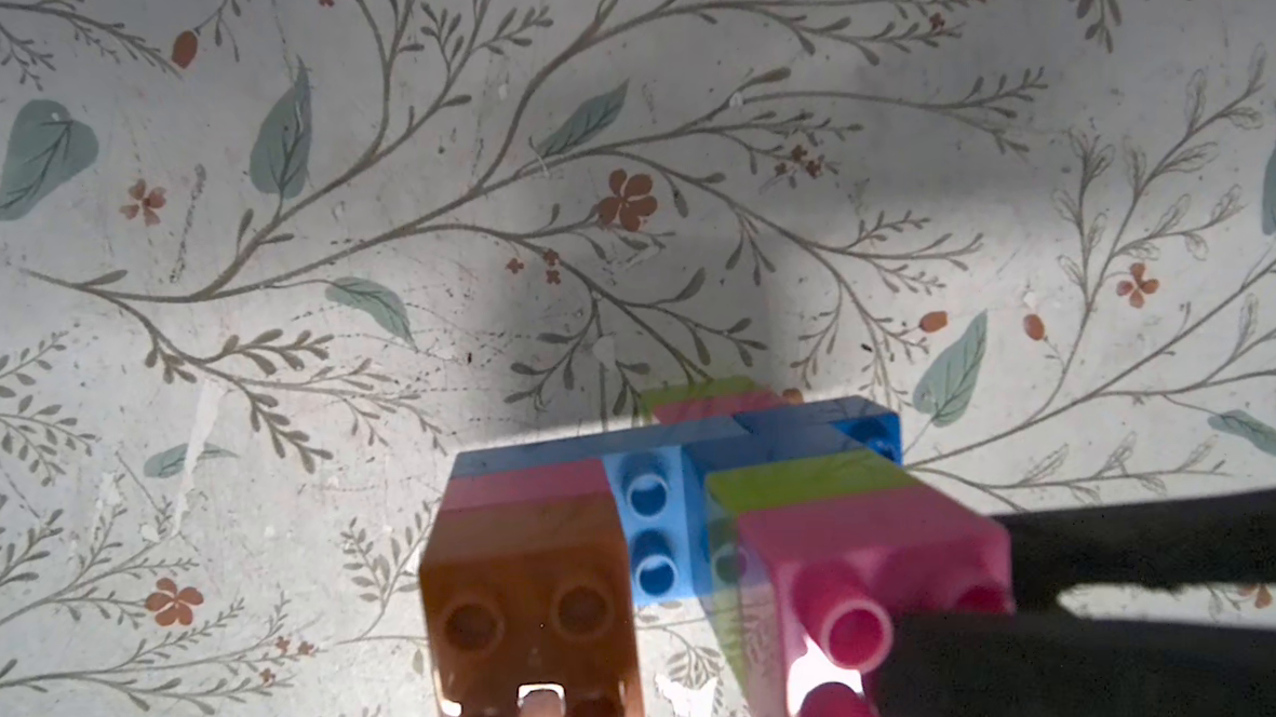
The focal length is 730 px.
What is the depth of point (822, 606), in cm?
9.1
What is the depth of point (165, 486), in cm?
19.8
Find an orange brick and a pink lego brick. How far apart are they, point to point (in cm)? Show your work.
Orange brick: pixel (524, 568), depth ≈ 10.6 cm
Pink lego brick: pixel (863, 559), depth ≈ 9.4 cm
Gap in the image plane ≈ 4.5 cm
Depth gap = 10.6 - 9.4 = 1.2 cm
Straight-line distance = √(gap in the image plane² + depth gap²) = √(4.5² + 1.2²) = 4.7 cm
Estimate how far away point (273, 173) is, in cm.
19.0
